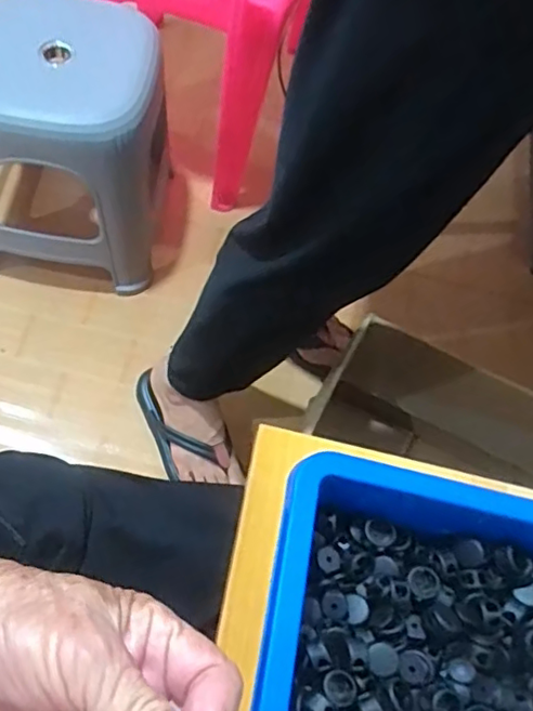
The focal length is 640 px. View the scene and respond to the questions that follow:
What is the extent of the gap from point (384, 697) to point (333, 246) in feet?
1.064

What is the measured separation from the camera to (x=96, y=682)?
205mm

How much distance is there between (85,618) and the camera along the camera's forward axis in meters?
0.218

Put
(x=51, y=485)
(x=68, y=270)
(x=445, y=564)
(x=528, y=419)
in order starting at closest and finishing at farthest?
1. (x=445, y=564)
2. (x=51, y=485)
3. (x=528, y=419)
4. (x=68, y=270)

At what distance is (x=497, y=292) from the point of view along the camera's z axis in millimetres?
1201

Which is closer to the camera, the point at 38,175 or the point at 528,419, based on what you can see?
the point at 528,419

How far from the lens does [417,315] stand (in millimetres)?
1111

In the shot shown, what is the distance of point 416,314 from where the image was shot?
1.111 metres

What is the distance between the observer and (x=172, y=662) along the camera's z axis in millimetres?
241

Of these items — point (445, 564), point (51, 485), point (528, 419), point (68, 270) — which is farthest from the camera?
point (68, 270)

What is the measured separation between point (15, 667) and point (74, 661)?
0.071ft

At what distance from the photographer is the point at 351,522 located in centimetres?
36.7

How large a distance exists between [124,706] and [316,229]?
0.388m

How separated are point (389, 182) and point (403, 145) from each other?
0.084ft

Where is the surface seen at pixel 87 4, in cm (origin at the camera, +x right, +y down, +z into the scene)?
(-25.6, -48.5, 89.9)

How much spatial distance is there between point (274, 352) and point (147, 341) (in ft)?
0.977

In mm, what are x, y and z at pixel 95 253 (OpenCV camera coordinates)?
(-276, -159, 994)

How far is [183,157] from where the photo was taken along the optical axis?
4.035 ft

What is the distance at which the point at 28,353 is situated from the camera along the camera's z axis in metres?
0.953

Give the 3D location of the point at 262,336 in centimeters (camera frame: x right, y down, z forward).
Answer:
(-1.0, -1.8, 69.5)

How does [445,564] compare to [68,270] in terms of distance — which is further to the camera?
[68,270]

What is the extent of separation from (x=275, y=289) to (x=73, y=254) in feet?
1.686

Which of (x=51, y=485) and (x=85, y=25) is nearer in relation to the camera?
(x=51, y=485)
